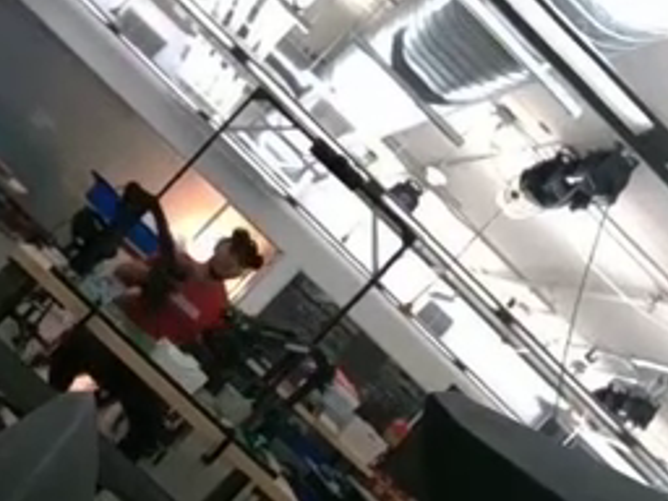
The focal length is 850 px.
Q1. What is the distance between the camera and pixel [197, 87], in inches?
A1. Estimated at 203.7in.

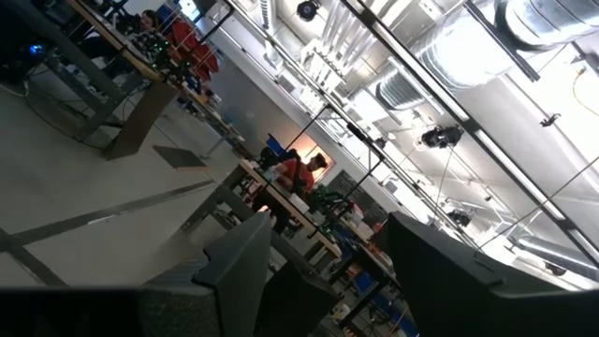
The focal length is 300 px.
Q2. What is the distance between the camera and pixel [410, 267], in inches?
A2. Estimated at 3.4in.

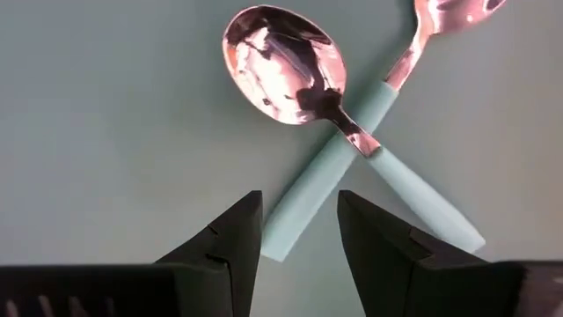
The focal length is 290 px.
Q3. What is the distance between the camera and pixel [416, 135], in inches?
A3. Estimated at 5.8in.

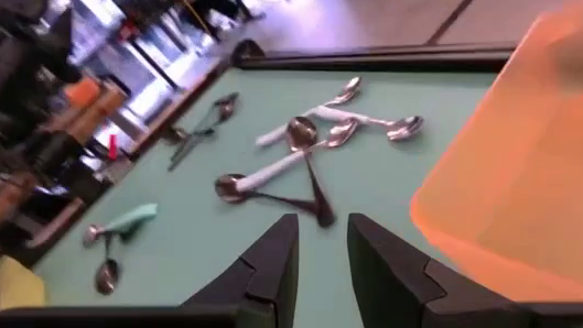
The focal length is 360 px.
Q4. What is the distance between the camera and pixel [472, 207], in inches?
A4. Estimated at 8.9in.

